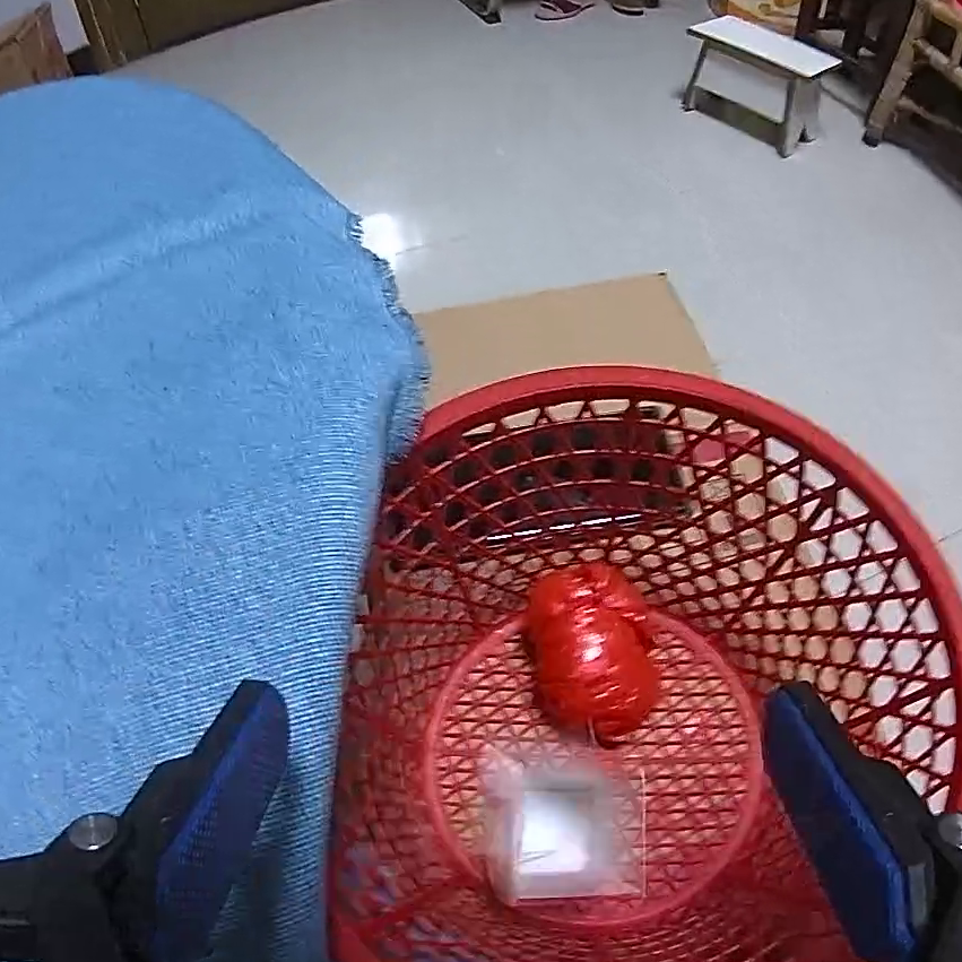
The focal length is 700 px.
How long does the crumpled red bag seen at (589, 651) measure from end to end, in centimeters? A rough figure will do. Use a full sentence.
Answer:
The longest visible dimension of the crumpled red bag seen at (589, 651) is 8 centimeters.
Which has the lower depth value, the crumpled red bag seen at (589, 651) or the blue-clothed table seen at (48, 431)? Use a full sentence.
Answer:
In the comparison between the crumpled red bag seen at (589, 651) and the blue-clothed table seen at (48, 431), the closer to the camera is the blue-clothed table.
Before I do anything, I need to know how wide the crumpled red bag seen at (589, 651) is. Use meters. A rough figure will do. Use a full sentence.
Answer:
The true width of the crumpled red bag seen at (589, 651) is 0.05 meters.
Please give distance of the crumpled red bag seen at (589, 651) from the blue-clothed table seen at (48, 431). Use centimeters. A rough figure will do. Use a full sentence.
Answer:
The Euclidean distance from the crumpled red bag seen at (589, 651) to the blue-clothed table seen at (48, 431) measures 23 centimeters.
